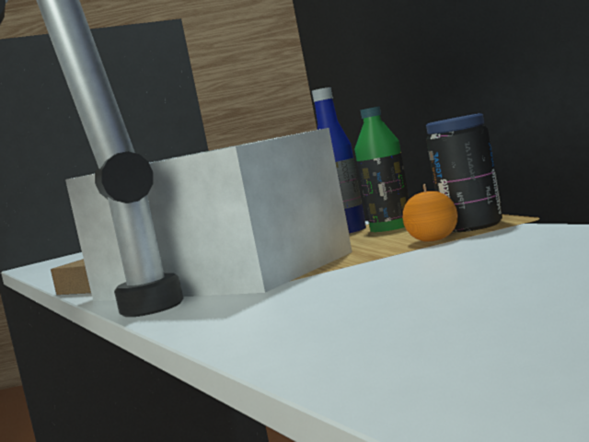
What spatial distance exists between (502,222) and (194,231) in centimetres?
41.9

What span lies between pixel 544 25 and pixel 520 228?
516mm

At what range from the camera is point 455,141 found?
1.035 meters

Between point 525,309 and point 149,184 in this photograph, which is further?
point 149,184

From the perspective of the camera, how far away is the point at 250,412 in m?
0.593

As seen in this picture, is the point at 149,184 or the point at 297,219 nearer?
the point at 149,184

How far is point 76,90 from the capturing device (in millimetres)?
900

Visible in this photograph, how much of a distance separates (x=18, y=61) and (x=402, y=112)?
0.847 metres

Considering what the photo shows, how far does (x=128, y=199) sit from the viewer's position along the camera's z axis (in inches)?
35.72

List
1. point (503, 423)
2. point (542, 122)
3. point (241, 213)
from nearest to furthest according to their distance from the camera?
point (503, 423) < point (241, 213) < point (542, 122)

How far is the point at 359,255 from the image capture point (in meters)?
1.037

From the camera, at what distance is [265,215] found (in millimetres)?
927

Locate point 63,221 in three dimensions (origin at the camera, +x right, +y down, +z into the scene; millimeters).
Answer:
(-516, 1, 1777)

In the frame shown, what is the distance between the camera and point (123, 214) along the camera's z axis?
91.9 cm

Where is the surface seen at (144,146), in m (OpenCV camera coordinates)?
(-0.353, -0.174, 1.862)

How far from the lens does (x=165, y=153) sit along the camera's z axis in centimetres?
188.7

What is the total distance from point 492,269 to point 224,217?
0.312 meters
